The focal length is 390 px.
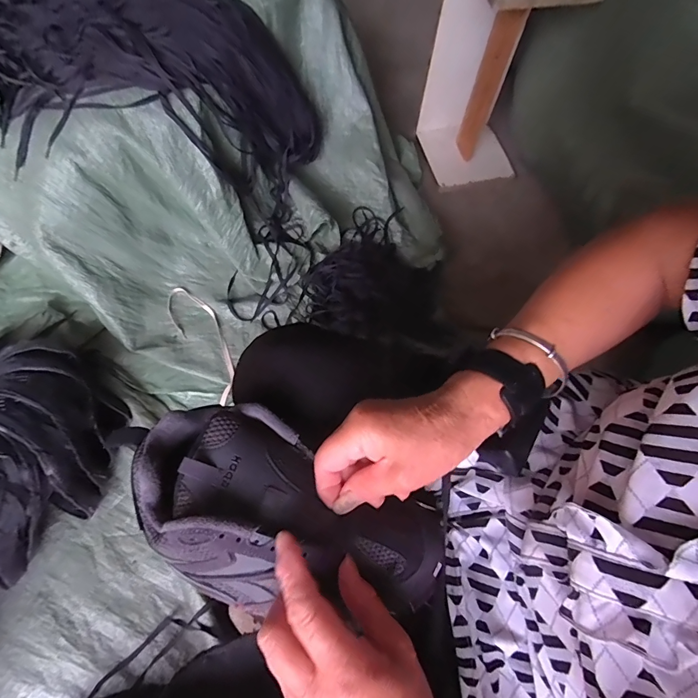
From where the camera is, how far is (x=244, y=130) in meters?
0.751

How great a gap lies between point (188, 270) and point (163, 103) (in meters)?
0.316

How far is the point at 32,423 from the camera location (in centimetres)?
57.5

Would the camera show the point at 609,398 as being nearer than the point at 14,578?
Yes

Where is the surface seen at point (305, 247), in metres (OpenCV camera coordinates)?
(-0.098, -0.229, 0.888)

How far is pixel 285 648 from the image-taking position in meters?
0.224

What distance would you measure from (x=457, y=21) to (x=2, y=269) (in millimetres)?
1073

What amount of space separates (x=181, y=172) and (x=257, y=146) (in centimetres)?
17.6

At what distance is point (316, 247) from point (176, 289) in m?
0.318

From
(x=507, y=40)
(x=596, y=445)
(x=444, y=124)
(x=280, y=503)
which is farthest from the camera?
(x=444, y=124)

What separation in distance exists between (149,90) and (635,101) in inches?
32.68

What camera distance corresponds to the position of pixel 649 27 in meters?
0.620

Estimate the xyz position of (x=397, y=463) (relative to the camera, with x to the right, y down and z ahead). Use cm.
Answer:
(3.2, 7.5, 26.0)

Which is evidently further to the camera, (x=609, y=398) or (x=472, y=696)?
(x=609, y=398)

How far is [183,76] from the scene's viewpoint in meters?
0.635

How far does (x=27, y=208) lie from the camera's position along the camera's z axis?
0.653 m

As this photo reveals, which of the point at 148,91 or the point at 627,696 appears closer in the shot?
the point at 627,696

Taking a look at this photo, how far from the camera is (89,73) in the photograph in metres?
0.620

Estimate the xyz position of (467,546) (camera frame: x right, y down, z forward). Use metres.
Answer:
(0.098, 0.163, 0.326)

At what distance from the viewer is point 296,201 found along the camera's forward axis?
87.2 cm

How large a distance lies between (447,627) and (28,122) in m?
0.875

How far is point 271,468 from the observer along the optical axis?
284 mm

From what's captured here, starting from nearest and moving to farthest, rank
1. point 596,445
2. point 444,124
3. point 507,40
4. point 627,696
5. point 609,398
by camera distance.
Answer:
point 627,696
point 596,445
point 609,398
point 507,40
point 444,124
